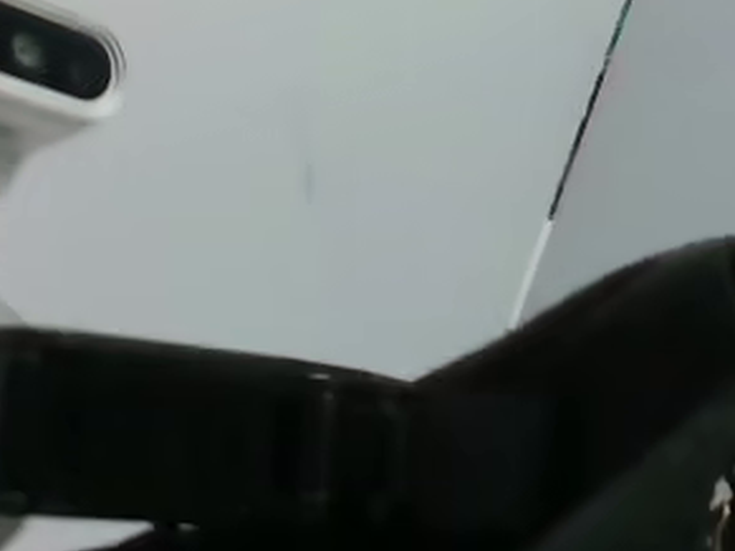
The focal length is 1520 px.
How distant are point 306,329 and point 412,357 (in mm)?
71

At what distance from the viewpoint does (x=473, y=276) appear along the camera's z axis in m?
0.887

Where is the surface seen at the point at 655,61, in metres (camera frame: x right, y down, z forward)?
(0.175, -0.130, 0.919)

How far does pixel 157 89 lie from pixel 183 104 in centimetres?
1.5

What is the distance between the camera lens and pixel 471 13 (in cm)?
88.4

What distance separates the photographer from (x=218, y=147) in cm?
80.3

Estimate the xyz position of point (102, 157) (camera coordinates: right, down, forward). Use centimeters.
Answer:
(-13.0, -5.8, 77.1)

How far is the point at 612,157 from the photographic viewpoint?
2.985ft

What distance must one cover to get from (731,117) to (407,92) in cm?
18.3

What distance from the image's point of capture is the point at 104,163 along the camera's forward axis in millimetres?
771

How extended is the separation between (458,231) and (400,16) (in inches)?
4.98

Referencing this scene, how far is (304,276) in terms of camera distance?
829 mm

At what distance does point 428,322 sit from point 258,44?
0.183 meters

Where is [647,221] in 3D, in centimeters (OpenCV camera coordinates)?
(15.9, -3.1, 86.0)

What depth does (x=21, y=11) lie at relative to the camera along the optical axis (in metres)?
0.292

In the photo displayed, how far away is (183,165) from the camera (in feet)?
2.601

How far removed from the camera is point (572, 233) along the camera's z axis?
905 millimetres
